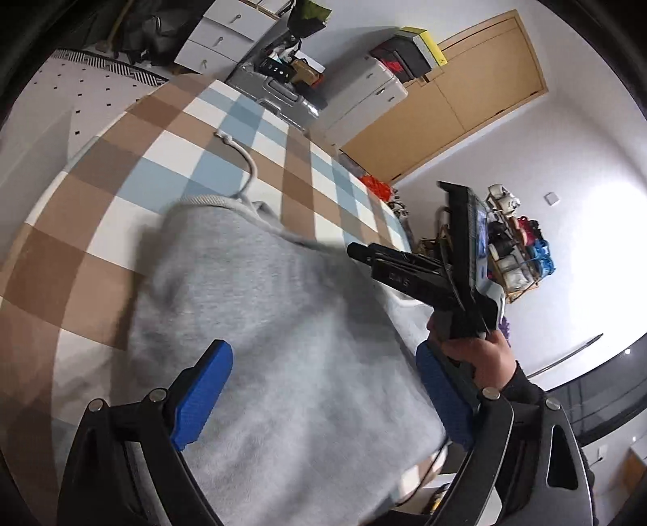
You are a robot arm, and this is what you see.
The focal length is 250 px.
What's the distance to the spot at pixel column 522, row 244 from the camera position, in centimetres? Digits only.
109.0
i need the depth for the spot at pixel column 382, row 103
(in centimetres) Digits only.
111.2
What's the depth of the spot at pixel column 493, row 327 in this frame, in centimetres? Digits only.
18.5
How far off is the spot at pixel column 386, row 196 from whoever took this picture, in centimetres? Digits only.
182.1
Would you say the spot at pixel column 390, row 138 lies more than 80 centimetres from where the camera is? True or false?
true
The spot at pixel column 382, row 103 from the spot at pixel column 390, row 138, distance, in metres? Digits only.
0.773
